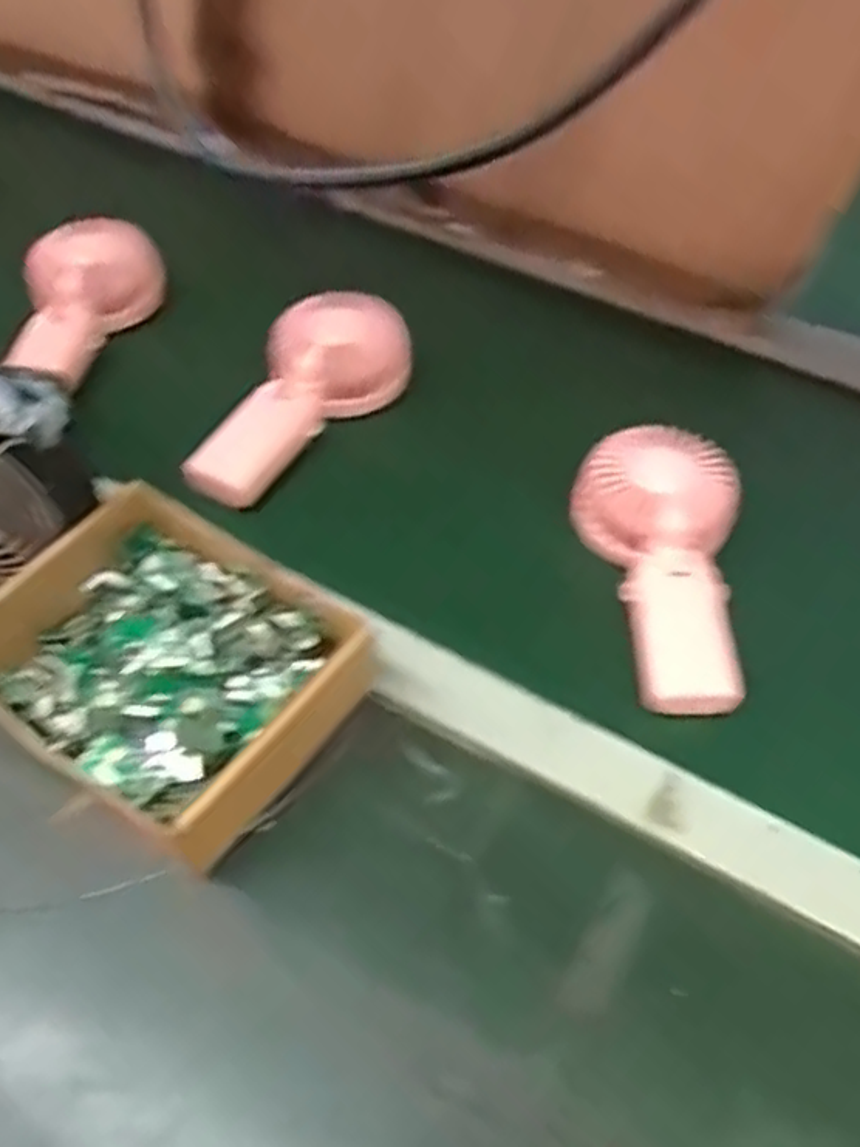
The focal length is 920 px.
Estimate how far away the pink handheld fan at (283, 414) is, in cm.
61.0
